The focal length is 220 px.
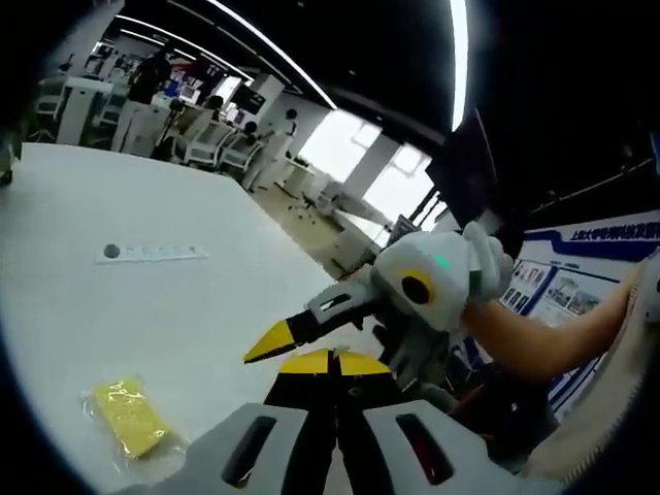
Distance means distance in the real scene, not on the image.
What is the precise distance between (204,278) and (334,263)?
9.215ft

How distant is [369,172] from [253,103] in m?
3.006

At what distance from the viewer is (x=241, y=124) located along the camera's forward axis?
3035mm

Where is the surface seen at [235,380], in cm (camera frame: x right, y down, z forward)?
(-15.8, 21.1, 27.6)

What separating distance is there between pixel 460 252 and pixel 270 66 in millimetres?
6371

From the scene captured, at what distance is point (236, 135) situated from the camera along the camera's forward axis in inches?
96.59

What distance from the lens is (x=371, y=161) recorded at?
15.786 ft

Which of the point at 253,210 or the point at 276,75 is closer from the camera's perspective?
the point at 253,210

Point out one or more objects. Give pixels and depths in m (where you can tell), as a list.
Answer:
- bagged yellow block [129,418]
- table [154,320]: 0.252 m

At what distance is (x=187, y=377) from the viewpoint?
22.1 cm

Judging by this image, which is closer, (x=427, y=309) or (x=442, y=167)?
(x=427, y=309)

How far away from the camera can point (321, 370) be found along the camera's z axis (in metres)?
0.083

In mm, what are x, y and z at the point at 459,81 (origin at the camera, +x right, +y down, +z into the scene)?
(1194, -1586, 1368)

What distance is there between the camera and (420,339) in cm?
15.5

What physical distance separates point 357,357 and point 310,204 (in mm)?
4788

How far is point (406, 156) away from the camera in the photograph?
454.5 centimetres

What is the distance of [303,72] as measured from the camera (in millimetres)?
3483
